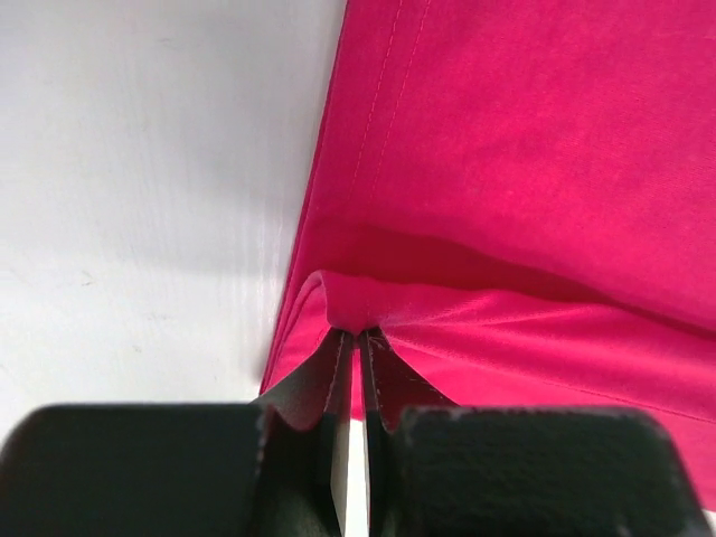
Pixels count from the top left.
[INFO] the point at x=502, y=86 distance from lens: 126 mm
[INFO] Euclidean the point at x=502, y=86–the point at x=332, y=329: 86 mm
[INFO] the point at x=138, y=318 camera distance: 190 mm
